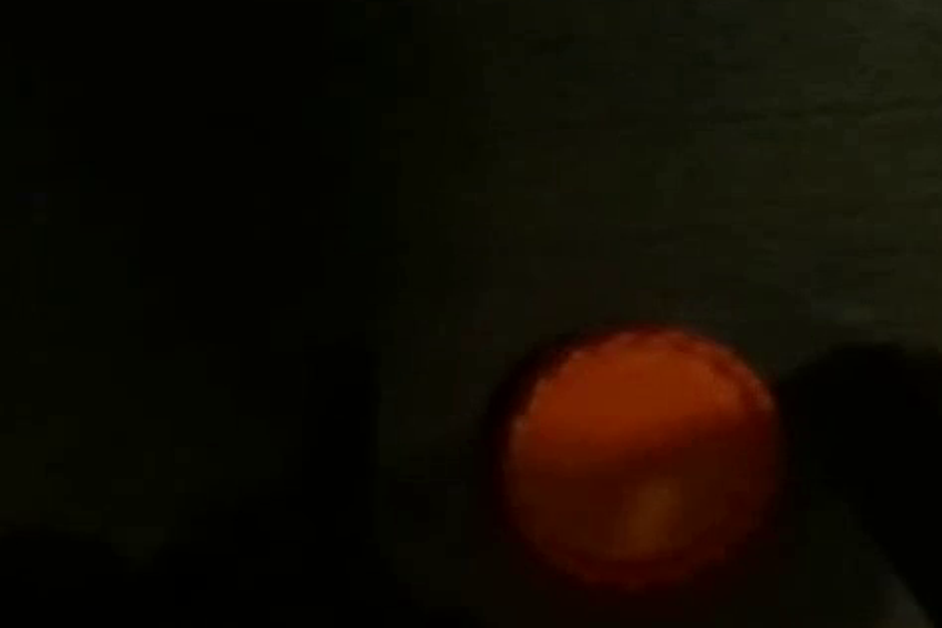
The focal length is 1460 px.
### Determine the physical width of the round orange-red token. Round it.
3 centimetres.

